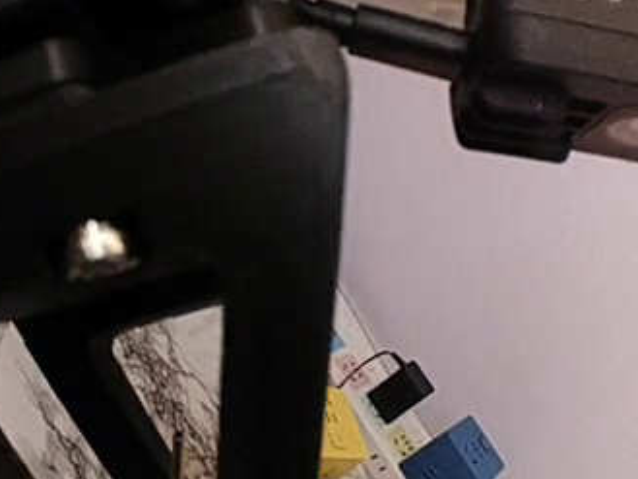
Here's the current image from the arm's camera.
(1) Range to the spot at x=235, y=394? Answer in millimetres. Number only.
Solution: 62
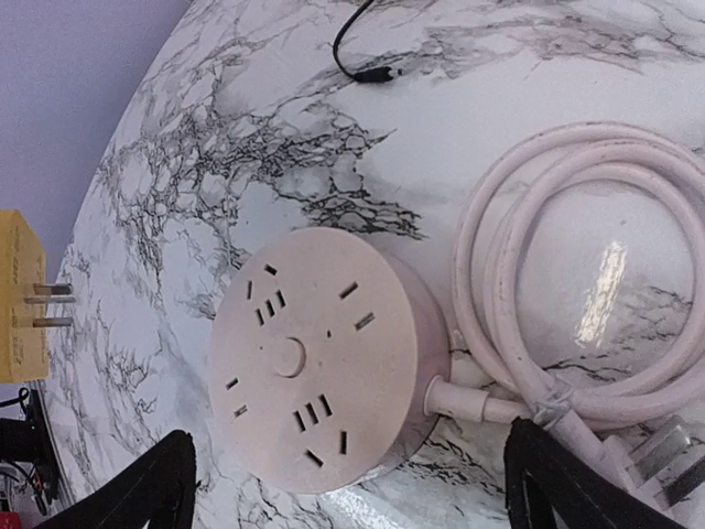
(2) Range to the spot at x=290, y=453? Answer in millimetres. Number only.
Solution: 122
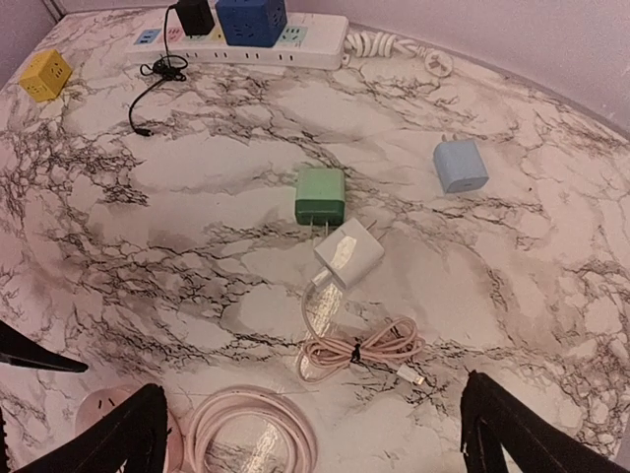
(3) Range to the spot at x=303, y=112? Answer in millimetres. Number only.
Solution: 345
